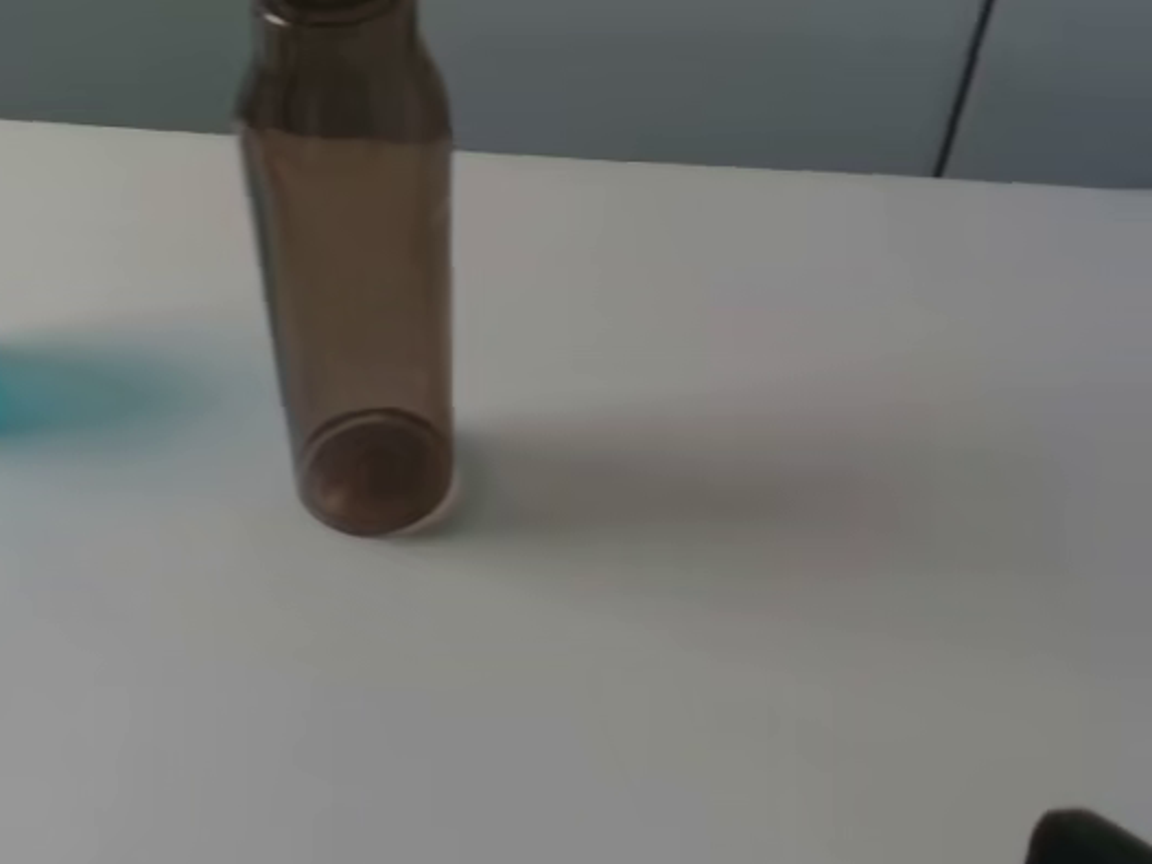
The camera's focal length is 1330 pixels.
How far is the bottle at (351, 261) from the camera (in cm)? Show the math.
Real size ~ 5.8 cm
Edges: (262, 262), (450, 261)
Apparent size = sqrt((450 - 262)**2 + (262 - 261)**2) = 188 px
Distance = focal length * real size / apparent size = 1330 * 5.8 / 188 = 41.0 cm
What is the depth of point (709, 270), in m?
0.59
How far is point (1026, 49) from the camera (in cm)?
66.4
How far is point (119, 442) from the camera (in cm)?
52.6
